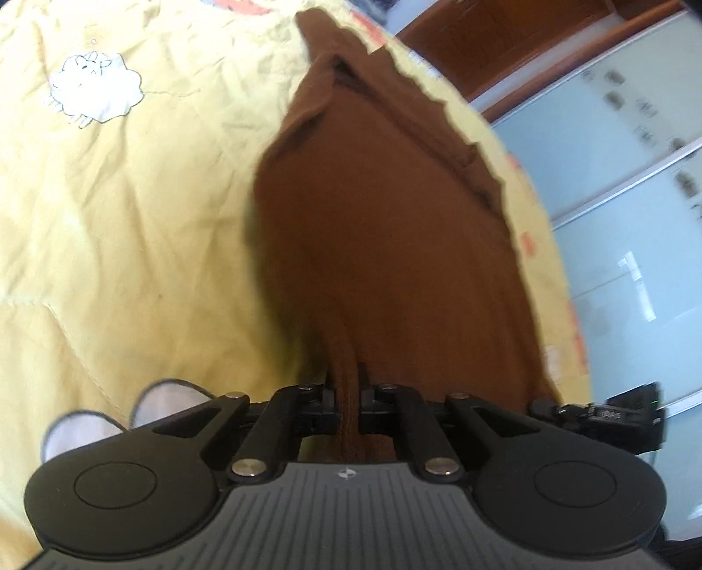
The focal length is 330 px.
does the brown knitted garment at pixel (386, 228) sit closer to the lens than the yellow bedspread at pixel (131, 219) does
Answer: no
What's the depth to the point at (485, 96)? Measure in millimeters. A rough figure will do. Reply in plain English.
Answer: Looking through the camera, the point at (485, 96) is about 2275 mm away.
the depth at the point at (324, 363)? Measure in millimeters. A rough figure will do. Reply in plain English.
Answer: The picture puts the point at (324, 363) at a depth of 149 mm.
Relative to the camera, is the point at (116, 207) nearer than the point at (196, 237)?
Answer: yes
What's the depth to the point at (207, 166)? Measure in millimeters. A rough figure will do. Reply in plain English.
Answer: By my estimate, the point at (207, 166) is 145 mm from the camera.
